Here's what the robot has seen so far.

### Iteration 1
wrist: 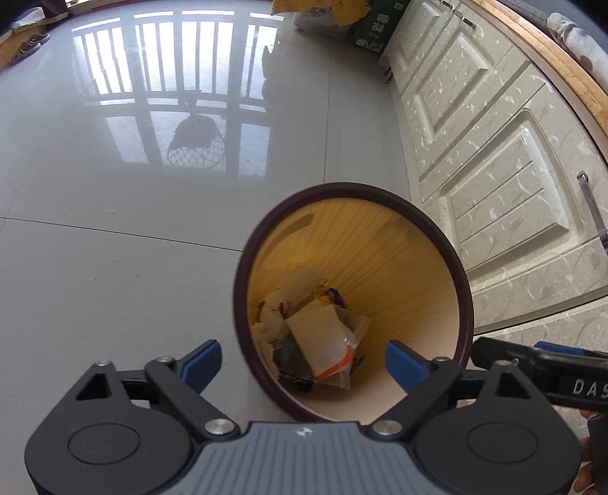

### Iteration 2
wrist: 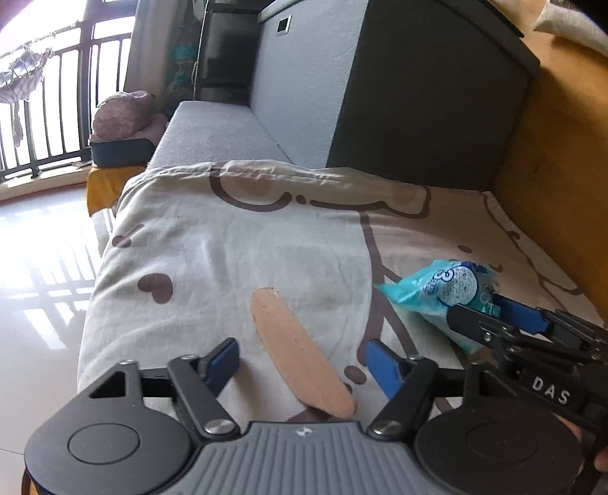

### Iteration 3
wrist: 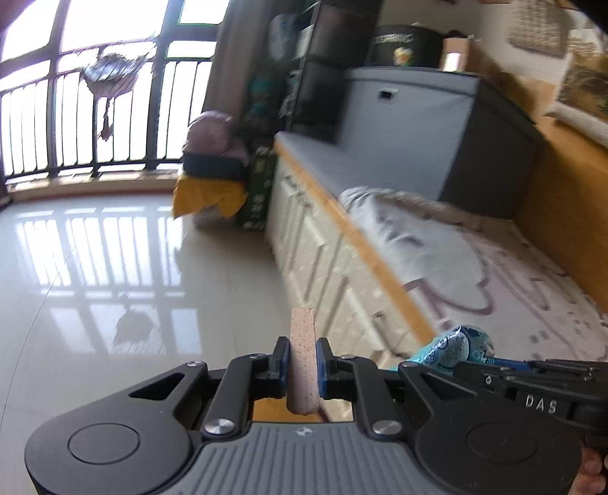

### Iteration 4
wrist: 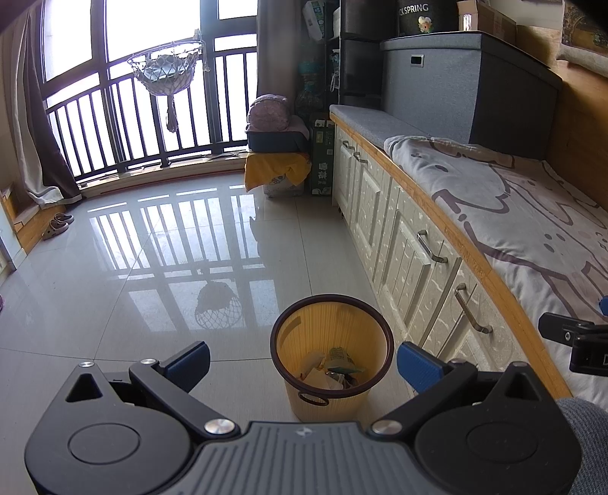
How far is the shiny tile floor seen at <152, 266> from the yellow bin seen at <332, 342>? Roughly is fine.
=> 878mm
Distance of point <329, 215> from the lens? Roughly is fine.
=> 1421mm
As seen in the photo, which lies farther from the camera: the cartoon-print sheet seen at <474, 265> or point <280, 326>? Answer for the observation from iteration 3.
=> Point <280, 326>
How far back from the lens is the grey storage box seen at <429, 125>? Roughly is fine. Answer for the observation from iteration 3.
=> 583mm
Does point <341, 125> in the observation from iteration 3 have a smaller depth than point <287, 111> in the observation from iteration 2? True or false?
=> False
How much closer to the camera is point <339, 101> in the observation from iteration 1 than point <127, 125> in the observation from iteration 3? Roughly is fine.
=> 657mm
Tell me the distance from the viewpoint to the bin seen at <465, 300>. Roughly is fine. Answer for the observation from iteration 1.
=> 277mm
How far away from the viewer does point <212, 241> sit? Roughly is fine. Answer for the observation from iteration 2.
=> 223mm
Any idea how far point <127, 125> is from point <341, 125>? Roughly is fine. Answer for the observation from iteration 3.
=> 1381mm
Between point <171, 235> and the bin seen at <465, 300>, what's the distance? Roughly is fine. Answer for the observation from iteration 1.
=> 492mm
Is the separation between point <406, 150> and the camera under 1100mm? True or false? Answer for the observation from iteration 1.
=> True
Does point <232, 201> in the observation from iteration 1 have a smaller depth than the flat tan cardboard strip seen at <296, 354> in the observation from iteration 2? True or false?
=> False
